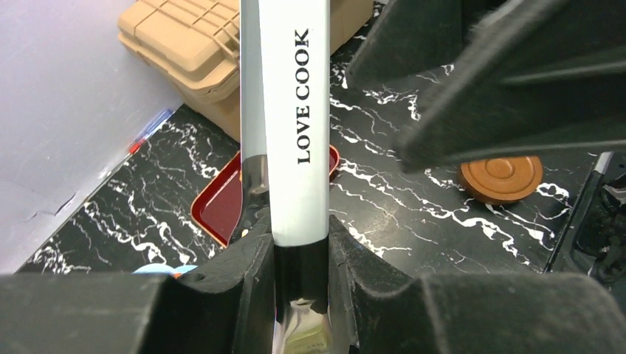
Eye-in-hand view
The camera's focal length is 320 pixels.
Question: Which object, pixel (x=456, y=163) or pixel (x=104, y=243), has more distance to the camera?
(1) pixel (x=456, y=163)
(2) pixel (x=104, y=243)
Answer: 2

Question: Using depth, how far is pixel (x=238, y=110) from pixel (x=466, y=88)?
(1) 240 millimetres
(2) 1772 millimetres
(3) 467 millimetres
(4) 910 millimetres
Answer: 3

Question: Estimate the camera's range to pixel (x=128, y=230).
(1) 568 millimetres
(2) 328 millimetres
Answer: 1

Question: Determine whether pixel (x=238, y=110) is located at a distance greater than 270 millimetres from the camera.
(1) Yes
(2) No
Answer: 1

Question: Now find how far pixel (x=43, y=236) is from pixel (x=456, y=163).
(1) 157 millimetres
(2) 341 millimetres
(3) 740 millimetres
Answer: 3

